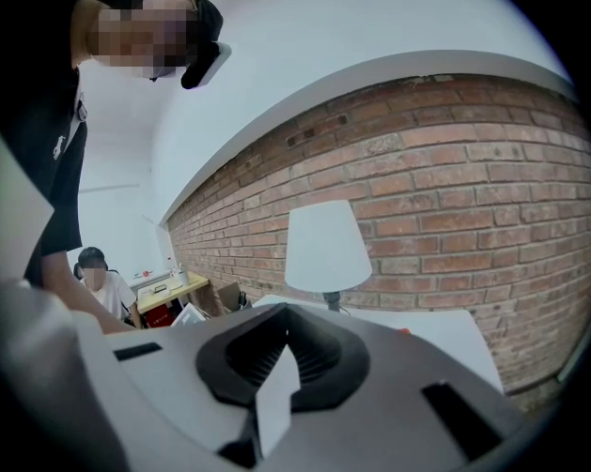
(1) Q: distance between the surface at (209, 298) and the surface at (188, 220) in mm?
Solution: 762
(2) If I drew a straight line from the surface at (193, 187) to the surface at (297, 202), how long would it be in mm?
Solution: 736
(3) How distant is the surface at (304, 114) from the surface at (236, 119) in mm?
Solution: 241
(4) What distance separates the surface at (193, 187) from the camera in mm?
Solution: 768
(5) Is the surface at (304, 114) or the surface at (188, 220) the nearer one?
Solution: surface at (304, 114)
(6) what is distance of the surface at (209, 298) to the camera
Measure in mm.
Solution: 1178
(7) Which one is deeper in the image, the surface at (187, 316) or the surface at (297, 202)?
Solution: surface at (297, 202)
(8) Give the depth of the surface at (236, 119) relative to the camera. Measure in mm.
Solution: 396
